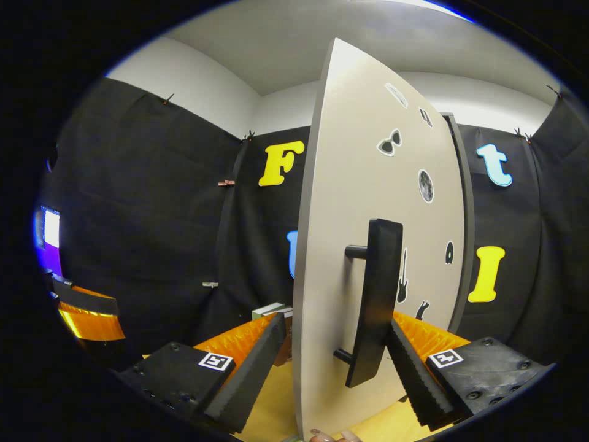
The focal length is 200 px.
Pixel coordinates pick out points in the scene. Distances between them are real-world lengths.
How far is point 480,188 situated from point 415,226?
2.502 ft

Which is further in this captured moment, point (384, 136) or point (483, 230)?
point (483, 230)

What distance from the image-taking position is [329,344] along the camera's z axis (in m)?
0.12

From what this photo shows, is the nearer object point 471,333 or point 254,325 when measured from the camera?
point 254,325

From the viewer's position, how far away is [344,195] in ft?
0.46

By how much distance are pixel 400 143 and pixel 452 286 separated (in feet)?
0.89

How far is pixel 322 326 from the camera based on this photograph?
0.402 ft

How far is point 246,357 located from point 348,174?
0.512 ft

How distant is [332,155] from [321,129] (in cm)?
2.5

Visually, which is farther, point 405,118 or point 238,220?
point 238,220

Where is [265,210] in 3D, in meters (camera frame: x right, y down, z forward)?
(-0.145, -0.058, 0.978)

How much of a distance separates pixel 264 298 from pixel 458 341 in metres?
0.95

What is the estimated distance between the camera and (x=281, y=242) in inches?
35.27

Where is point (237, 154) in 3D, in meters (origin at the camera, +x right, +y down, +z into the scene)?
(-0.396, -0.502, 1.215)

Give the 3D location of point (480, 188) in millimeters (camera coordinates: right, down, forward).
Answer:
(775, -172, 541)

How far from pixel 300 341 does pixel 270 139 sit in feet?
3.85

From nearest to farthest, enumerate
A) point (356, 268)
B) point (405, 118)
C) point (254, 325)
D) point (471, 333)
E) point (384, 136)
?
point (254, 325) → point (356, 268) → point (384, 136) → point (405, 118) → point (471, 333)

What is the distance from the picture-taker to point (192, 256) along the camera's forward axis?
949mm

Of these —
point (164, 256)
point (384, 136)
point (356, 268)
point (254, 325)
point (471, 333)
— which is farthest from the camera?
point (164, 256)

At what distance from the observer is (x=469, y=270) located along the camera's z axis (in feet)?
0.77

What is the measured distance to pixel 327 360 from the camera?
12.0 cm

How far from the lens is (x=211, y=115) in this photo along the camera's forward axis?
1112 mm

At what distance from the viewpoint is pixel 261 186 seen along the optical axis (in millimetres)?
1028
